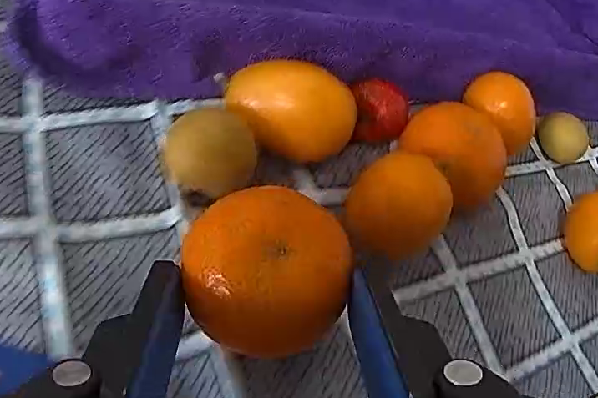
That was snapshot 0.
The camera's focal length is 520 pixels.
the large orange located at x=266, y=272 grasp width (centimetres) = 3.8
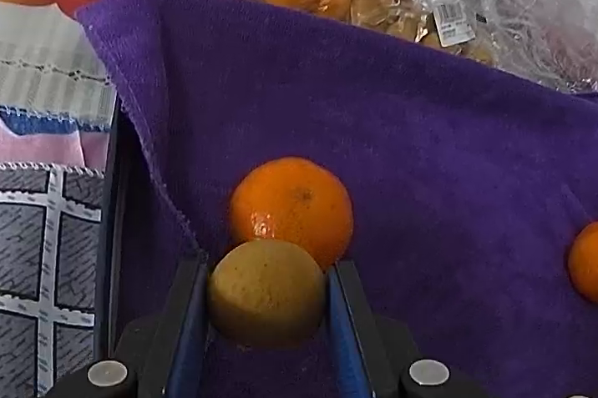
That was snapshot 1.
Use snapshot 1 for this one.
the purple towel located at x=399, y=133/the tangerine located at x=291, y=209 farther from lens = purple towel
